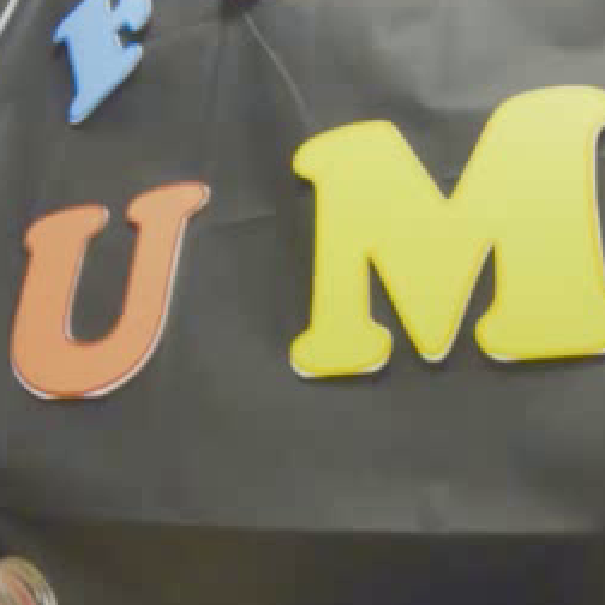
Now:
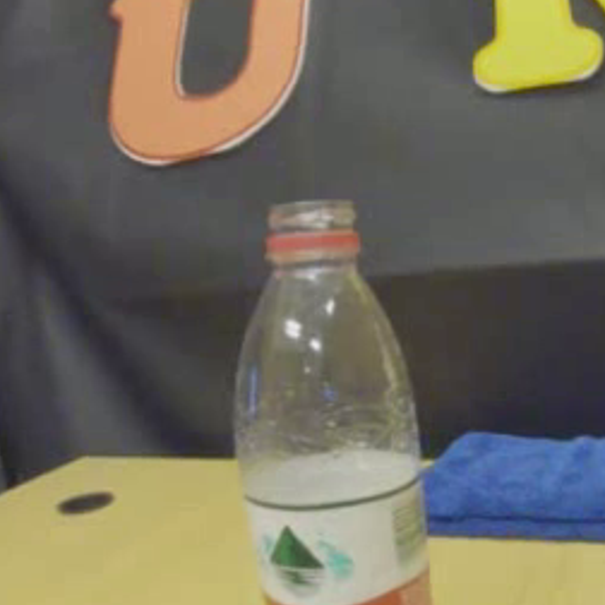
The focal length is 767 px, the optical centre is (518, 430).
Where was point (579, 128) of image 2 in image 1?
[368, 413]
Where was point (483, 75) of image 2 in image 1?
[297, 361]
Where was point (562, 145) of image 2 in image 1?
[353, 427]
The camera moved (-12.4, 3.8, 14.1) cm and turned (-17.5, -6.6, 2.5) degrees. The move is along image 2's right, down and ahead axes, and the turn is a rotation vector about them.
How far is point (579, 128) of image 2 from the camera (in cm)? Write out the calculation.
Same point in image 1: (368, 413)
Lens distortion: too large to triangulate
Depth by eye: about 58.8 cm
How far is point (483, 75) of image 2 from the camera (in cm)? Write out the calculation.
Same point in image 1: (297, 361)
Lens distortion: too large to triangulate
Depth by eye: about 60.8 cm
